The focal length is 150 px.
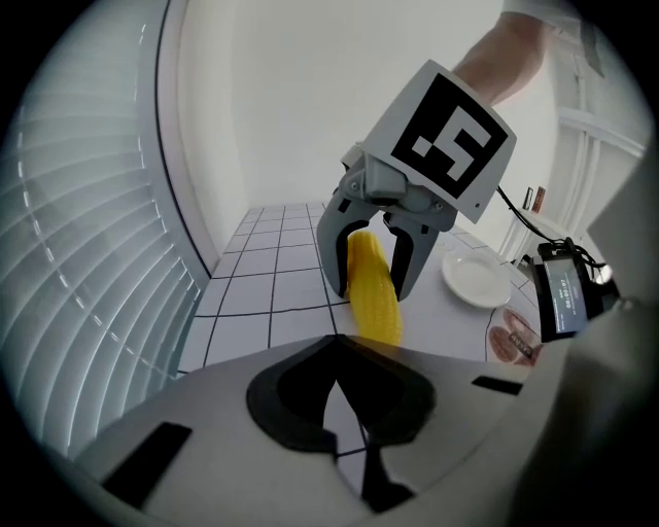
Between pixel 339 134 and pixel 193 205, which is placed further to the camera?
pixel 339 134

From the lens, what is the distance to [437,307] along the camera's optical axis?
163 mm

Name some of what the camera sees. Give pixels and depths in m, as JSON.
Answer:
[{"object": "small round white plate", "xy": [475, 280], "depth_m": 0.192}]

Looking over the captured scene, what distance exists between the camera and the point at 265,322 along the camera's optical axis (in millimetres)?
148

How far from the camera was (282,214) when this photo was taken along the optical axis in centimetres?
38.4

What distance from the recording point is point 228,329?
0.137m

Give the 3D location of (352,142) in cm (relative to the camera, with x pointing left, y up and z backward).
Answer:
(-6.2, 35.4, -39.1)

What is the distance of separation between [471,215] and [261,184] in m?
0.485

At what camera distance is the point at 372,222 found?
0.351 m

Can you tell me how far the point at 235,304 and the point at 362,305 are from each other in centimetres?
14.6

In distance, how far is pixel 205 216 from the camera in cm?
20.4

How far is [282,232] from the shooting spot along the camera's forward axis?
30.4 cm

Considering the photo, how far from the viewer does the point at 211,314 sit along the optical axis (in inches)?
5.85

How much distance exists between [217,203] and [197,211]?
74mm

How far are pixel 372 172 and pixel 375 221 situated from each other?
295 mm

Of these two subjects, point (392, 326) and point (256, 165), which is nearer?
point (392, 326)

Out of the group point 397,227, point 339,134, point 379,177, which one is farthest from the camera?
point 339,134

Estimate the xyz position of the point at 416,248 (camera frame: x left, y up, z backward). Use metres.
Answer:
(-0.075, 0.012, -0.127)
